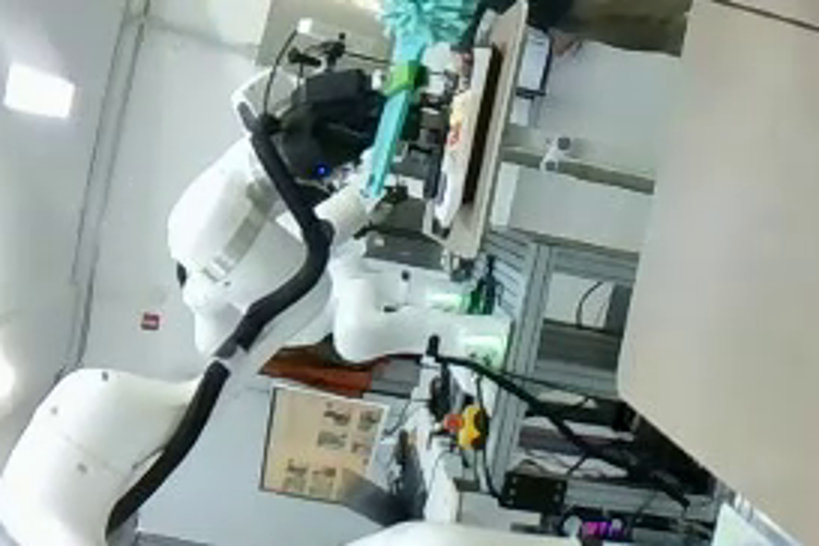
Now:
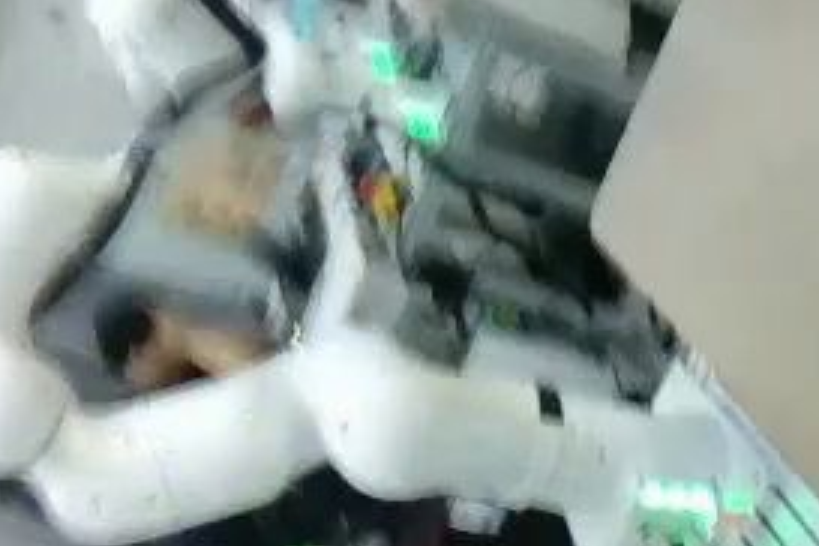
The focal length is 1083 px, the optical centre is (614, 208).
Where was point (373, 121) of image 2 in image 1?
[445, 360]
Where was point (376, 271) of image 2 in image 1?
[470, 498]
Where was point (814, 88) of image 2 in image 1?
[767, 201]
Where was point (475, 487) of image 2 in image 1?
out of view
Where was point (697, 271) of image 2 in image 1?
[703, 397]
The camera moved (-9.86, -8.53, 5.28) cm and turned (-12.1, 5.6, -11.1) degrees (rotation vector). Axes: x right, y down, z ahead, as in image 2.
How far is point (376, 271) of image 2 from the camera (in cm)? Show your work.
In image 1: (470, 498)
Lens distortion: too large to triangulate
Estimated depth ~ 236.0 cm
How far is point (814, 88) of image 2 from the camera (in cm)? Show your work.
In image 1: (767, 201)
Lens distortion: small
Corrected for the turn = (767, 201) rotated by (12.1, -5.6, 11.1) degrees = (683, -9)
Disparity in x = 683 - 814 = -131 px
Pixels from centre = 683 - 614 = 69 px
Depth = (focal length * move right - pixels from centre * move ahead) / disparity = (1083 * (-9.86) - 69 * 5.28) / (-131) = (-10678.38 - 364.32) / (-131) = -11042.7 / (-131) = 84.3 cm
